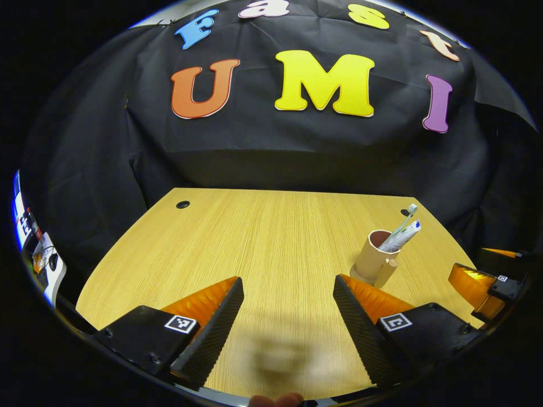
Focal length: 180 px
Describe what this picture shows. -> A fisheye view shows a two-fingered gripper over a light wooden table with a mug holding slender items, in front of a black cloth decorated with colorful letters.
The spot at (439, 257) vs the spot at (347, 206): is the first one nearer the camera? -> yep
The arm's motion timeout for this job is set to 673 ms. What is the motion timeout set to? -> 673 ms
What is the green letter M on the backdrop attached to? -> The letter M is yellow, not green, and it is on a black cloth.
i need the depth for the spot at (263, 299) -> 30.9 cm
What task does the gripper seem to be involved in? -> It seems to be handling a mug that holds toothbrush-like items on a table.
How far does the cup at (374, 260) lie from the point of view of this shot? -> 28.7 cm
